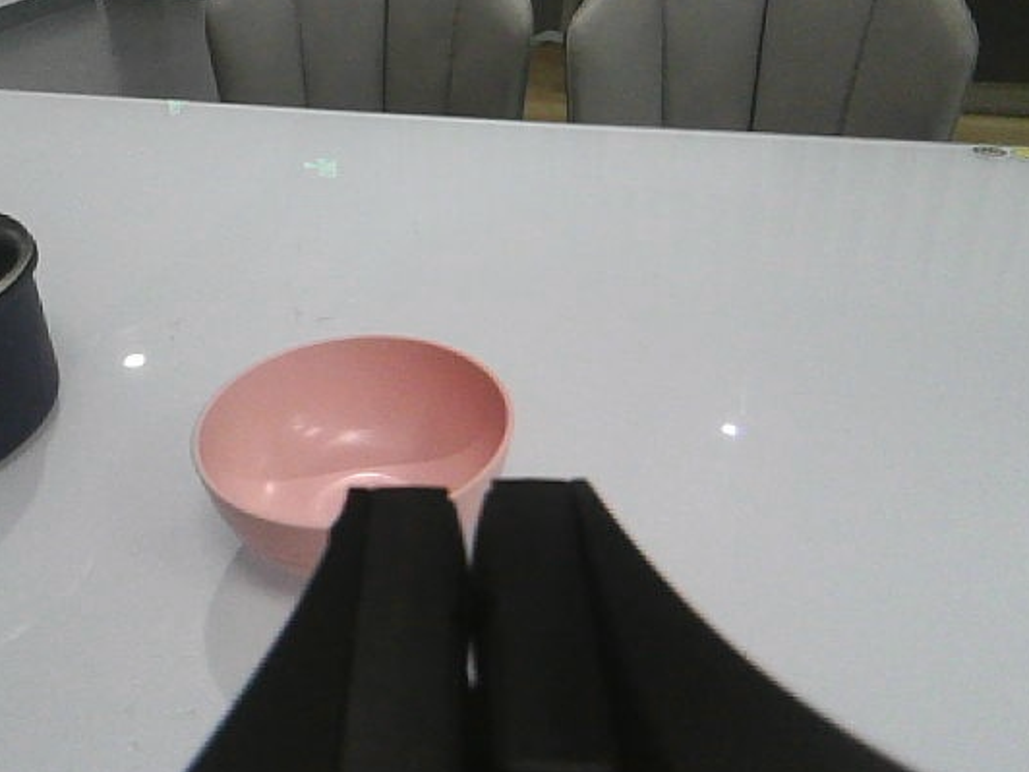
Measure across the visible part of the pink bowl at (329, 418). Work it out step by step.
True span ≈ 13.1 cm
Edge pixels: (204, 482), (509, 409)
Span in the image = √((509 − 204)² + (482 − 409)²) = 314 px
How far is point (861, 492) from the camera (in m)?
0.443
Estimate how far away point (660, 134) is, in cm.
88.5
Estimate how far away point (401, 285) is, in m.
0.636
